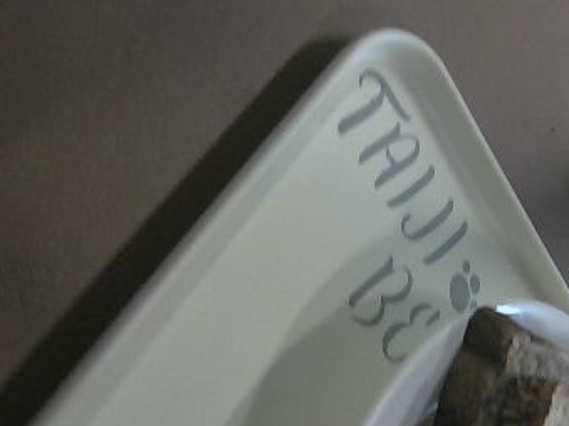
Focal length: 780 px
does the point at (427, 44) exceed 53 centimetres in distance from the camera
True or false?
False

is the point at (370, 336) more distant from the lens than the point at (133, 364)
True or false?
True

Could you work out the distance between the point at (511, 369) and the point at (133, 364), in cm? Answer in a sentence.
The segment joining the point at (511, 369) and the point at (133, 364) has a length of 11.5 centimetres.

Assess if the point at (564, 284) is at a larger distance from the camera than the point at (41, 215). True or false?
True

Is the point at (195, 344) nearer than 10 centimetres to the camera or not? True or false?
False

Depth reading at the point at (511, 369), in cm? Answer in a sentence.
The camera is separated from the point at (511, 369) by 24.2 centimetres.

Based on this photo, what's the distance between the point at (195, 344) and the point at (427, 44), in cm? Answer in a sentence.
Between the point at (195, 344) and the point at (427, 44), the distance is 12.9 centimetres.

